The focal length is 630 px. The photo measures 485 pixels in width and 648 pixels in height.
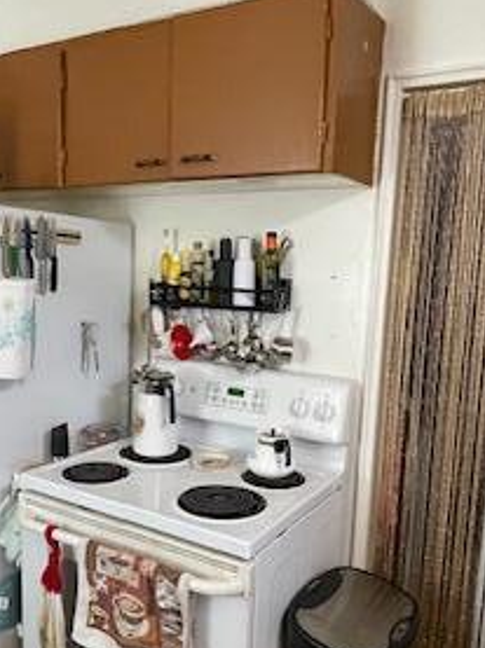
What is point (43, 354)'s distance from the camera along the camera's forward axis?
2047 mm

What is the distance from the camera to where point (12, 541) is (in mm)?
1899

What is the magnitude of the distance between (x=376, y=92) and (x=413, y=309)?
656 mm

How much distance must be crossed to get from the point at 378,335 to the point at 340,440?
0.36 metres

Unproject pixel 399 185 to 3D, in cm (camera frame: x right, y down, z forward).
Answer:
(47, -41, 198)

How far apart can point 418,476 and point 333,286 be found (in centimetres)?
66

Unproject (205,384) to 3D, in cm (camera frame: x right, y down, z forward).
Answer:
(-13, 22, 215)

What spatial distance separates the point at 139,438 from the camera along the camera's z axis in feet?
6.61

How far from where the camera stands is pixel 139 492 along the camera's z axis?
171 centimetres

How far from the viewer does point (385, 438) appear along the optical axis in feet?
6.66

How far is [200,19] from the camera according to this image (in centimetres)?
187

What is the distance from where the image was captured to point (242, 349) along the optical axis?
7.02ft

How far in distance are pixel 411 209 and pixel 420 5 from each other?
583 millimetres

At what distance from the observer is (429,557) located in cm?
196

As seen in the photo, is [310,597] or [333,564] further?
[333,564]

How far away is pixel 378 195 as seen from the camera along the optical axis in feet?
6.55

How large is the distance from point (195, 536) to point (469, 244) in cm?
114

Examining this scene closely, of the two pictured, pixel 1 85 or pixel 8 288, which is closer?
pixel 8 288

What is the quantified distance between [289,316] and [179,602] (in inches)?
39.3

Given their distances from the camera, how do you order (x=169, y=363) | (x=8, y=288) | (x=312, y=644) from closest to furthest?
1. (x=312, y=644)
2. (x=8, y=288)
3. (x=169, y=363)

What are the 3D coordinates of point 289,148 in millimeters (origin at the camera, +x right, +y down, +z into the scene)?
(121, -457, 1718)

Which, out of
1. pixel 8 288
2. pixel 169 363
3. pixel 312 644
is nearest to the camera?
pixel 312 644
